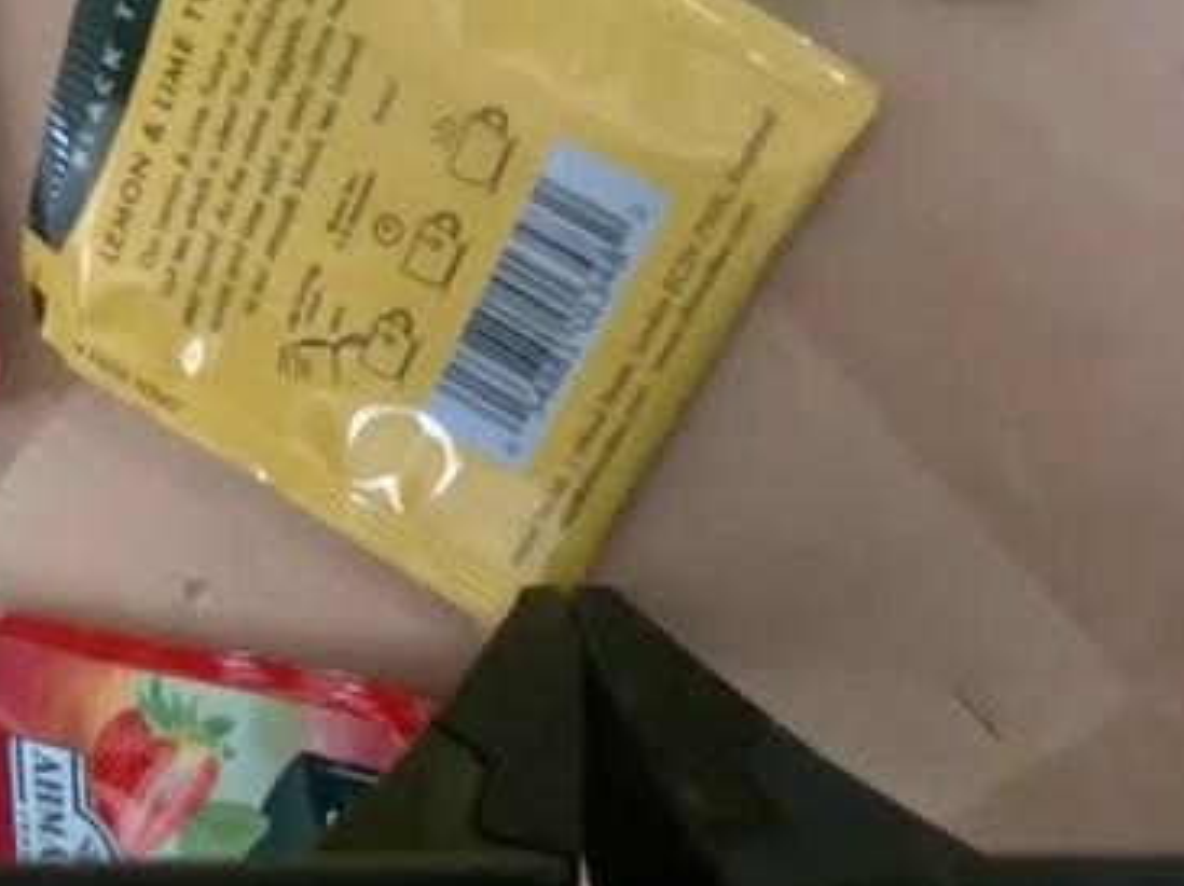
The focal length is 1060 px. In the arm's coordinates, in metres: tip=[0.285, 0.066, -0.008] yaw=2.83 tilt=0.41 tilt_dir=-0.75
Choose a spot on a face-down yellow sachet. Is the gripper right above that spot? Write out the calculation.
Face-down yellow sachet: pixel (480, 567)
Going straight down, the gripper lands at: (587, 639)
Offset right in the picture: about -0.010 m
Offset up in the picture: about 0.008 m
Picture right, in the arm's axes = (cos(yaw), sin(yaw)) = (cos(2.83), sin(2.83)) = (-0.952, 0.307)
Picture up, in the arm's axes = (-sin(yaw), cos(yaw)) = (-0.307, -0.952)
Move = offset right * picture right + offset up * picture up = -0.010 * (-0.952, 0.307) + 0.008 * (-0.307, -0.952) = (0.007, -0.011) m
New position = tip + move = (0.285, 0.066) + (0.007, -0.011) = (0.292, 0.055) m
Length of the move = sqrt(0.007^2 + (-0.011)^2) = 0.013 m
Lined up (within 0.02 m)? 0.013 < 0.02, so yes
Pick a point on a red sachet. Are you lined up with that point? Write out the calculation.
Red sachet: pixel (176, 764)
Going straight down, the gripper lands at: (587, 639)
Offset right in the picture: about -0.050 m
Offset up in the picture: about -0.021 m
Picture right, in the arm's axes = (cos(yaw), sin(yaw)) = (cos(2.83), sin(2.83)) = (-0.952, 0.307)
Picture up, in the arm's axes = (-sin(yaw), cos(yaw)) = (-0.307, -0.952)
Move = offset right * picture right + offset up * picture up = -0.050 * (-0.952, 0.307) + (-0.021) * (-0.307, -0.952) = (0.054, 0.005) m
New position = tip + move = (0.285, 0.066) + (0.054, 0.005) = (0.339, 0.071) m
Length of the move = sqrt(0.054^2 + 0.005^2) = 0.054 m
Lined up (within 0.02 m)? 0.054 >= 0.02, so no
